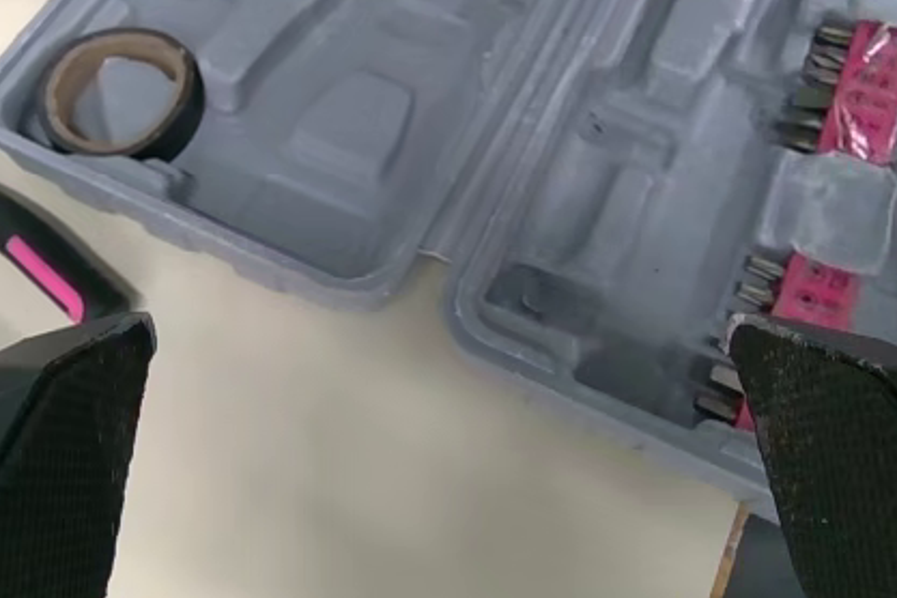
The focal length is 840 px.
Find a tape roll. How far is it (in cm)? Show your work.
Position in the image: (158, 50)
Endpoints: (41, 94), (203, 94)
Size in the image = 203 - 41 = 162 px
Physical size: about 4.2 cm
Distance = focal length * physical size / size in the image = 840 * 4.2 / 162 = 21.8 cm
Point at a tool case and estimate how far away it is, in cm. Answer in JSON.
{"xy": [497, 24], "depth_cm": 23.3}
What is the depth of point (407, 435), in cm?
18.7
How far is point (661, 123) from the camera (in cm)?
21.7
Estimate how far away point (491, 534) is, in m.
0.179
